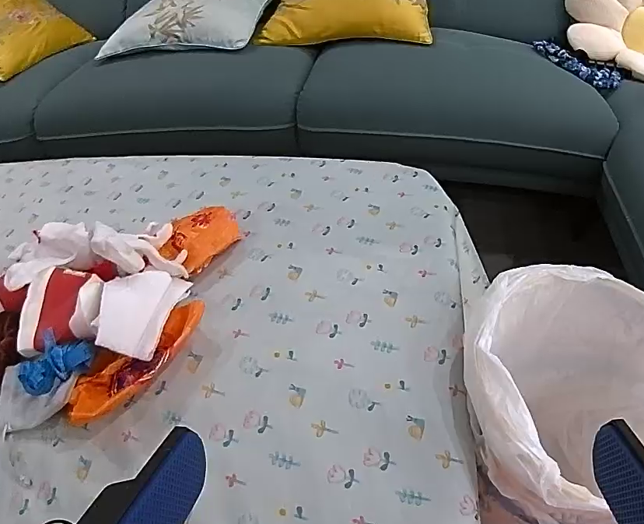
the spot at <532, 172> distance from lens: 38.8 in
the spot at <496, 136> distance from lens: 36.7 in
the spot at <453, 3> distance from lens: 48.7 in
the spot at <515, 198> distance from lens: 50.6 in
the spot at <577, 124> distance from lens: 35.6 in
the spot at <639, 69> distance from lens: 41.3 in
